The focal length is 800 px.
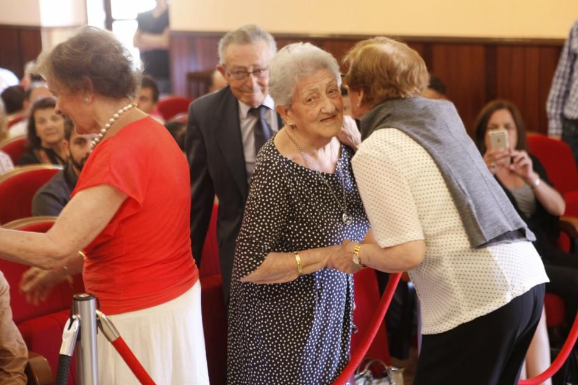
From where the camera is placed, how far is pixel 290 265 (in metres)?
2.27

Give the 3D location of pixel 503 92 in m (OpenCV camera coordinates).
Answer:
(1.78, -0.83, 6.63)

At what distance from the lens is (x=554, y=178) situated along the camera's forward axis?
4.81m

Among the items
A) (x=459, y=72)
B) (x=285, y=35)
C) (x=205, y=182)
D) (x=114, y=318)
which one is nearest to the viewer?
(x=114, y=318)

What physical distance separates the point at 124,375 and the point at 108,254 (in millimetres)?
338

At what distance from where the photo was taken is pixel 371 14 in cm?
721

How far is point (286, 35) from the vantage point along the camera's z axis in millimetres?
8087

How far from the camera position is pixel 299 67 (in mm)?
2346

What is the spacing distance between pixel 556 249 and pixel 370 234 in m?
2.10

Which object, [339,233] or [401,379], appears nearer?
[339,233]

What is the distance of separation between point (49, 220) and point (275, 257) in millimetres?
1254

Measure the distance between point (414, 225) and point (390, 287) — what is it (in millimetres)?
741

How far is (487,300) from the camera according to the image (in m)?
2.23

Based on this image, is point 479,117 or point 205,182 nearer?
point 205,182

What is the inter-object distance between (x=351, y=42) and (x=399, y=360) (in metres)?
3.89

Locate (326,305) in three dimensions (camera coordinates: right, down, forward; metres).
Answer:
(0.11, 0.34, 2.42)

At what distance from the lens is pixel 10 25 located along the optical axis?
12.1 m

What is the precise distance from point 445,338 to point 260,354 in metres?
0.57

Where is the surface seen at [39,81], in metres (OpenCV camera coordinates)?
(-2.86, -1.27, 9.20)

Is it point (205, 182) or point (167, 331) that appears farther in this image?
point (205, 182)

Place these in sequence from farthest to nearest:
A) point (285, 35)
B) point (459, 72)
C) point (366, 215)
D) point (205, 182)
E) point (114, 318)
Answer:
point (285, 35), point (459, 72), point (205, 182), point (366, 215), point (114, 318)

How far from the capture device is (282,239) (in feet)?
7.71

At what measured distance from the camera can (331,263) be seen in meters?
2.29
